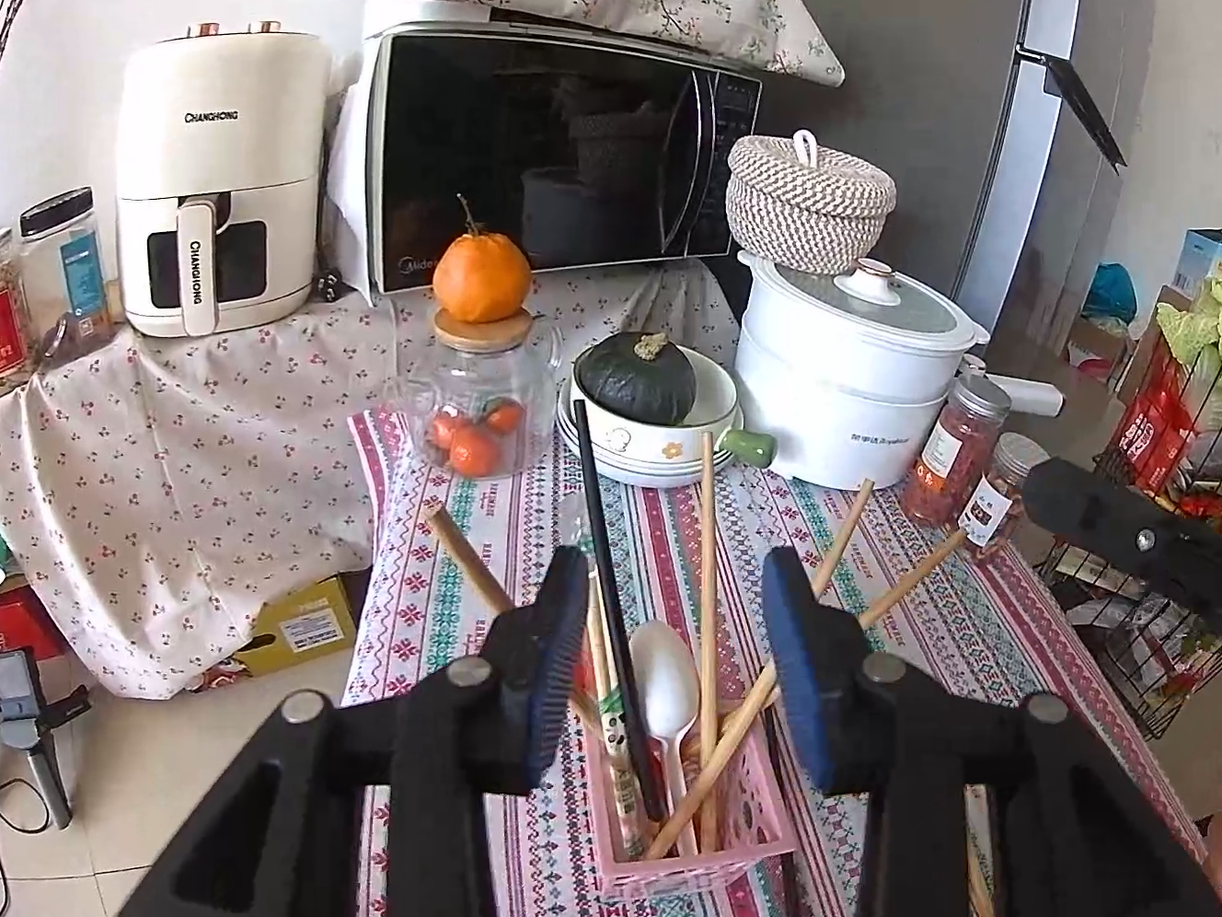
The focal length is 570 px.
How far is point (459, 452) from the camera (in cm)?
44.8
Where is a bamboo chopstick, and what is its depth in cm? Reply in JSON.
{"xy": [710, 736], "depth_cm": 21.4}
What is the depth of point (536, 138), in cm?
48.1
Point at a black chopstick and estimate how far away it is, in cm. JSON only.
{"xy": [634, 724], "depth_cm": 19.9}
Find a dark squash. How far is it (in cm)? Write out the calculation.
Location: (634, 375)
Edges: (577, 378), (696, 378)
Size in pixels = 696 − 577 = 119 px
Actual size ≈ 10.1 cm
Distance from the camera = focal length × actual size / size in pixels = 570 × 10.1 / 119 = 48.4 cm
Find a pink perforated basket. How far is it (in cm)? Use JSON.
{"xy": [756, 828], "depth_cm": 19.3}
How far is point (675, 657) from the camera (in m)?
0.211
